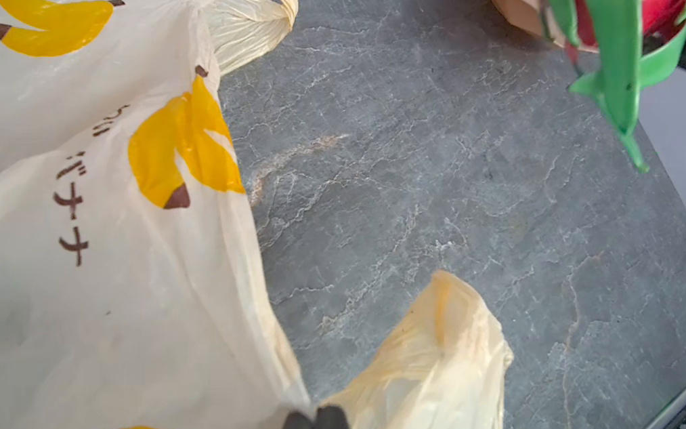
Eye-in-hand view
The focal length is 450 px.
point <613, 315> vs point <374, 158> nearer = Point <374, 158>.
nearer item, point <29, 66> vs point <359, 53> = Point <29, 66>.
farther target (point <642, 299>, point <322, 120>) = Point <642, 299>.
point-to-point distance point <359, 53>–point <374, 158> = 10.2 cm.
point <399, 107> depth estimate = 42.5 cm.
